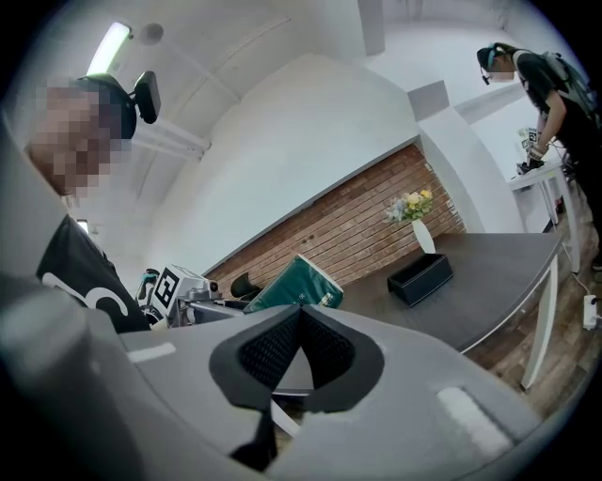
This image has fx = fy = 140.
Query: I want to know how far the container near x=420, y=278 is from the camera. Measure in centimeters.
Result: The camera sees the container near x=420, y=278 at a depth of 36.7 centimetres.
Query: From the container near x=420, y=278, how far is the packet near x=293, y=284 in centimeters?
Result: The vector from the container near x=420, y=278 to the packet near x=293, y=284 has a length of 45.0 centimetres.
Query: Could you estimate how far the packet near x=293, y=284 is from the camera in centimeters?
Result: The camera depth at the packet near x=293, y=284 is 14.8 centimetres.
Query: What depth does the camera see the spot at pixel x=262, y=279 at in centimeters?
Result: The spot at pixel x=262, y=279 appears at a camera distance of 124.4 centimetres.
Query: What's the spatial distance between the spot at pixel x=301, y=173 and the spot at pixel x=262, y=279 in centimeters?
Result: Measured in 3D, the distance from the spot at pixel x=301, y=173 to the spot at pixel x=262, y=279 is 95.2 centimetres.
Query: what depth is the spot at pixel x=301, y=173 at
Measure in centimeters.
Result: From the viewpoint of this photo, the spot at pixel x=301, y=173 is 95.3 centimetres away.
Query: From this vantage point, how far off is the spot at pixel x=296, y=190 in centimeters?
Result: The camera depth at the spot at pixel x=296, y=190 is 96.9 centimetres.
